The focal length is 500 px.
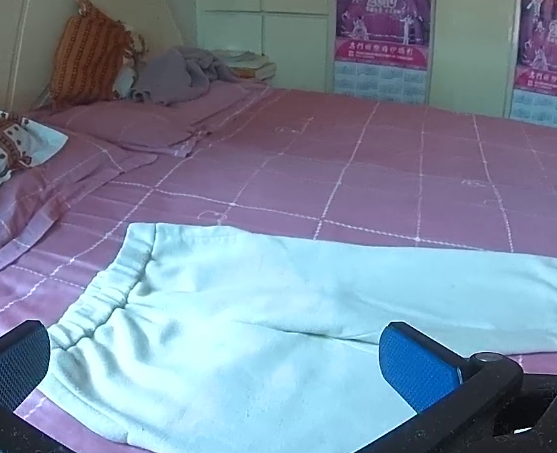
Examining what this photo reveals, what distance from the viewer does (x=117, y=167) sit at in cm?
92.1

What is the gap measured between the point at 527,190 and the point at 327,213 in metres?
0.434

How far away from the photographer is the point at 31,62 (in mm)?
1099

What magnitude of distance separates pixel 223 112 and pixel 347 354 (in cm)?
95.2

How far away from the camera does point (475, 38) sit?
5.904 ft

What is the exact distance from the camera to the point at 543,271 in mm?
651

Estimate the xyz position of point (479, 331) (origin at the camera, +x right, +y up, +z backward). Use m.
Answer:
(0.239, -0.123, -0.556)

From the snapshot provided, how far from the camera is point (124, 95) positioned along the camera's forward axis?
1.275m

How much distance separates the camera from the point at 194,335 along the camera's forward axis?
528 mm

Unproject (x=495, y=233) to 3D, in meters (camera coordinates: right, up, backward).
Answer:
(0.349, -0.014, -0.759)

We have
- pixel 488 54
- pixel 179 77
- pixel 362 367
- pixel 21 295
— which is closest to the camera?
pixel 362 367

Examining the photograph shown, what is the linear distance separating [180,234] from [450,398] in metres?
0.632

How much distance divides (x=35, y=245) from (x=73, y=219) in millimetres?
91

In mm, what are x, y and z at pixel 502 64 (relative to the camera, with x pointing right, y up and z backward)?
(915, 630, -1821)

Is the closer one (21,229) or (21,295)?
(21,295)

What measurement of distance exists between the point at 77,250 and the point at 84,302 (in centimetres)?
16.7

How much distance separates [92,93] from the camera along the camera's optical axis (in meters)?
1.178

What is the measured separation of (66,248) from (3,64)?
1.988 ft

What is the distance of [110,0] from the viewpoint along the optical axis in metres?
1.350

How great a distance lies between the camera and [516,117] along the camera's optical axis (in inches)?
74.63

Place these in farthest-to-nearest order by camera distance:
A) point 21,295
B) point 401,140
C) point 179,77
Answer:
point 179,77 → point 401,140 → point 21,295

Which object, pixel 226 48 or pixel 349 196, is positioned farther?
pixel 226 48
